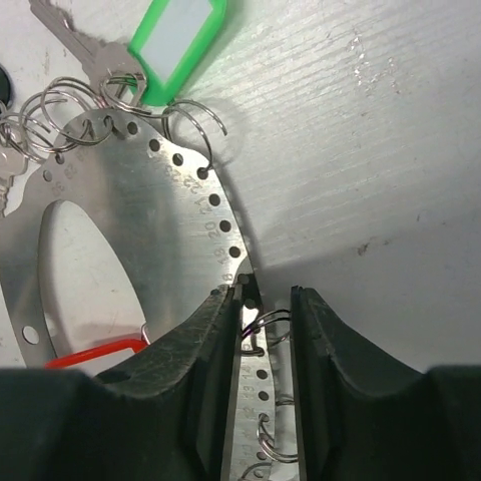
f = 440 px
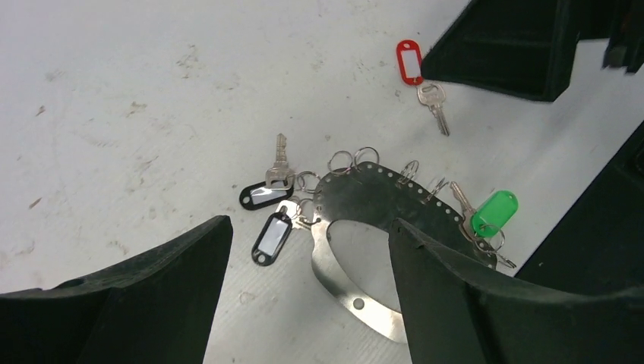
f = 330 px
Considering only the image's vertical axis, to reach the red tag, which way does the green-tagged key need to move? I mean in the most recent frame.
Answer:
up
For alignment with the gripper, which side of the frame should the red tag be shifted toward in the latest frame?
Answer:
left
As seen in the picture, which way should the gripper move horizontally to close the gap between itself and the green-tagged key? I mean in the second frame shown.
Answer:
right
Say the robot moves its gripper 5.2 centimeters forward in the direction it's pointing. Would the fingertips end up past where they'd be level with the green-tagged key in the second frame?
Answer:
nope
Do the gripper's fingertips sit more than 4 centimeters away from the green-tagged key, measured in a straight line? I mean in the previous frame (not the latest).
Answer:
yep
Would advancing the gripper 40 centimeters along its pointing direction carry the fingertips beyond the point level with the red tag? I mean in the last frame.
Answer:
yep
